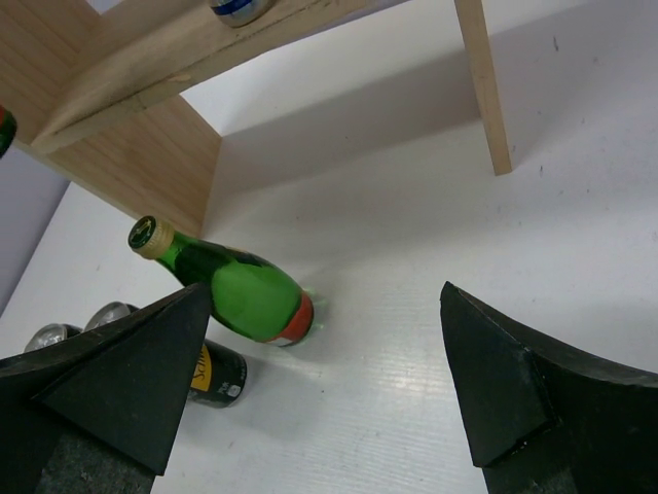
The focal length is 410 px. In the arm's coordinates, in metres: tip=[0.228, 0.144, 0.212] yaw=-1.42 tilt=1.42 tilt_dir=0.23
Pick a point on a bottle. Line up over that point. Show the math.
Bottle: at (242, 293)
Spot straight below the gripper: (457, 389)
Error right in the image ≈ -0.132 m
Error up in the image ≈ 0.065 m
Image right, in the arm's axes = (cos(yaw), sin(yaw)) = (cos(-1.42), sin(-1.42)) = (0.150, -0.989)
Image up, in the arm's axes = (-sin(yaw), cos(yaw)) = (0.989, 0.150)
Move = error right × image right + error up × image up = -0.132 × (0.150, -0.989) + 0.065 × (0.989, 0.150) = (0.044, 0.140) m
New position = tip + move = (0.228, 0.144) + (0.044, 0.140) = (0.272, 0.284) m
Distance to move = √(0.044² + 0.140²) = 0.147 m
Already lined up (within 0.02 m)? 0.147 ≥ 0.02, so no
